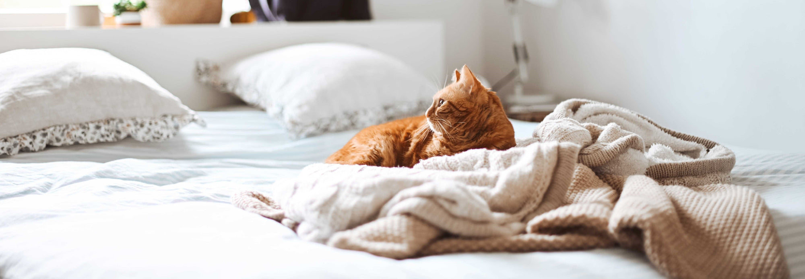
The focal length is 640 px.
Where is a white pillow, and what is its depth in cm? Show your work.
Location: (323, 86)
Edges: (198, 76), (434, 92)
Size in pixels = sqrt((434 - 198)^2 + (92 - 76)^2) = 237 px
Actual size: about 69.3 cm
Distance = focal length * actual size / size in pixels = 640 * 69.3 / 237 = 187.1 cm
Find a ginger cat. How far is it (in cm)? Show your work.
Location: (434, 129)
Edges: (325, 161), (502, 107)
Size in pixels = sqrt((502 - 325)^2 + (161 - 107)^2) = 185 px
Actual size: about 34.9 cm
Distance = focal length * actual size / size in pixels = 640 * 34.9 / 185 = 120.7 cm
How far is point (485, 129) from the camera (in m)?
1.18
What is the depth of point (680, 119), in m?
2.13
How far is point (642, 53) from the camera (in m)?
2.25
